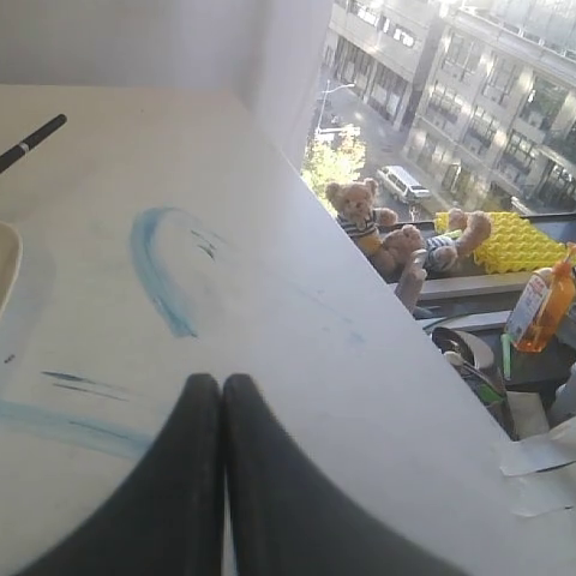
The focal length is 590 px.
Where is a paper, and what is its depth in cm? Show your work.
Location: (567, 443)
Opposite edges: (540, 434), (551, 467)
Span in the image = √((551 − 540)² + (467 − 434)²) = 35 px
Physical span ≈ 1.8 cm
Distance from the camera = focal length × physical span ÷ span in the image = 590 × 1.8 ÷ 35 = 30.3 cm
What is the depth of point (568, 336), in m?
1.43
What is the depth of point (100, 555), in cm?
6.3
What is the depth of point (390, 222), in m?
1.64
